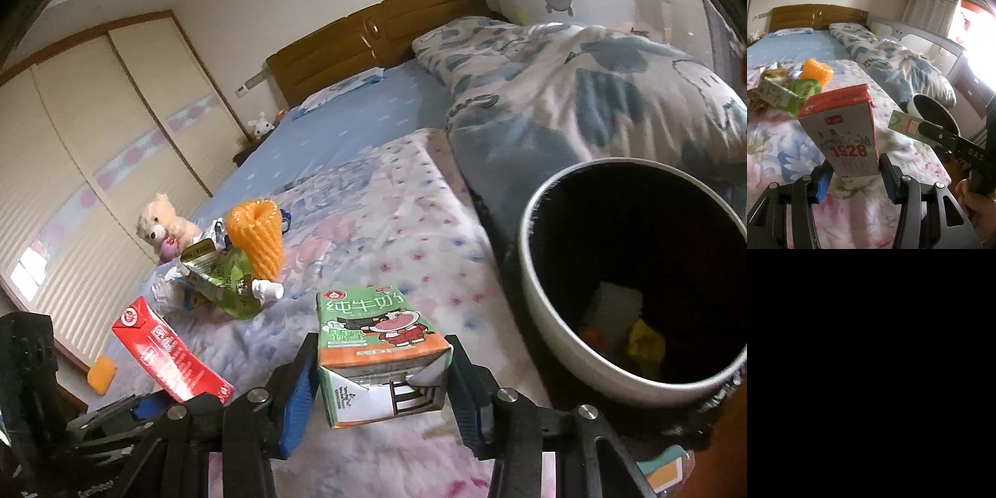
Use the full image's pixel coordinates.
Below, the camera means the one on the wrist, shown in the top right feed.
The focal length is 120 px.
What margin of depth does the bed at (756, 153) have over the red carton at (843, 130) in m?
0.041 meters

Along the viewing direction, how far away is pixel (950, 69) in m?
0.733 meters

If you stretched a string from the red carton at (843, 130) straight to the bed at (756, 153), how long would it be in m?
0.164 meters

Distance, pixel (834, 24) to pixel (853, 182) in m?
2.163 meters

Tell me how far into the scene pixel (842, 208) sits, measured from the camera. [m]
0.116 meters

How much distance separates the camera from pixel (834, 24) in m?
1.352 meters

Pixel (853, 91) is how far from the camera in m?
0.071 meters

